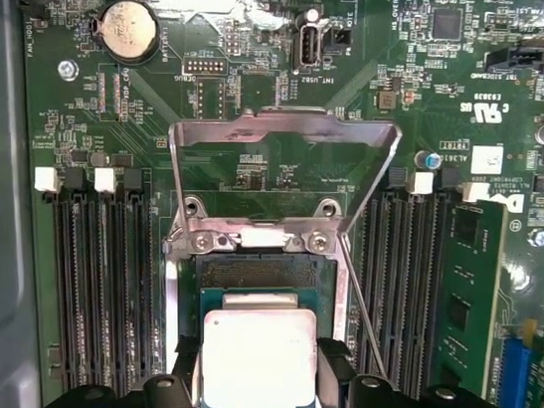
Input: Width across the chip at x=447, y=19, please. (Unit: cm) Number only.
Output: 1.1
